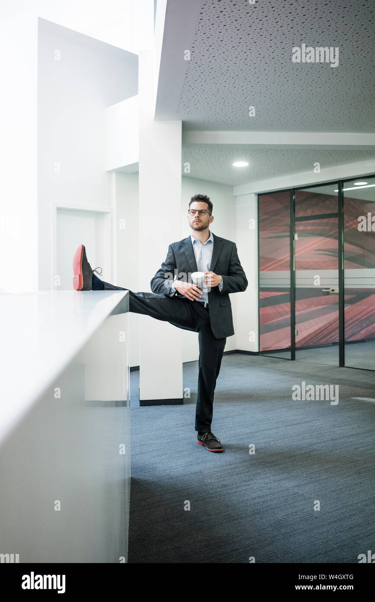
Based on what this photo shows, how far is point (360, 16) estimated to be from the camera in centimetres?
221

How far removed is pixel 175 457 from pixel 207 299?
0.97m

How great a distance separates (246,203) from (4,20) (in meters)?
3.72

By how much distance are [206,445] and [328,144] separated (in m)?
3.12

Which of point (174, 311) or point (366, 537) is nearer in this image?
point (366, 537)

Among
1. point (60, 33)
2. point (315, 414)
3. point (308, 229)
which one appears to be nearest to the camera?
point (315, 414)

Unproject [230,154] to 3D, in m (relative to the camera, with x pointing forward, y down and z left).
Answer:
(4.63, -1.63, -0.48)

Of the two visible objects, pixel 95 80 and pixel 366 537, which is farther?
pixel 95 80

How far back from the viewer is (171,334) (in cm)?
369

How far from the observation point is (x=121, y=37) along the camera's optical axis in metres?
5.30

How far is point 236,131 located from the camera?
157 inches

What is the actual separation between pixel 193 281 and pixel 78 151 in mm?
3064

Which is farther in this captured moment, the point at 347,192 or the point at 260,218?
the point at 260,218

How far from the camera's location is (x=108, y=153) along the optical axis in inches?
200

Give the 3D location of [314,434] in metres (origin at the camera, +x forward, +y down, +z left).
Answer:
(2.90, 0.93, -0.89)

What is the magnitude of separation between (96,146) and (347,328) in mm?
3836

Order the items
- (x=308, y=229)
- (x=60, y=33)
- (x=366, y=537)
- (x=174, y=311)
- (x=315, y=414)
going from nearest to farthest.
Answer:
1. (x=366, y=537)
2. (x=174, y=311)
3. (x=315, y=414)
4. (x=60, y=33)
5. (x=308, y=229)

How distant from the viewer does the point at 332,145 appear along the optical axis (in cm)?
411

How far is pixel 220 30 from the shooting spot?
2.31m

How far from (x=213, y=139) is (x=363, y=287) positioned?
8.56 ft

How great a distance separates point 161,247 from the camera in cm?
368

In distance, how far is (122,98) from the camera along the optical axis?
5.38 m

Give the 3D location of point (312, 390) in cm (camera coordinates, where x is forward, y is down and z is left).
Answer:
(412, 89, -124)
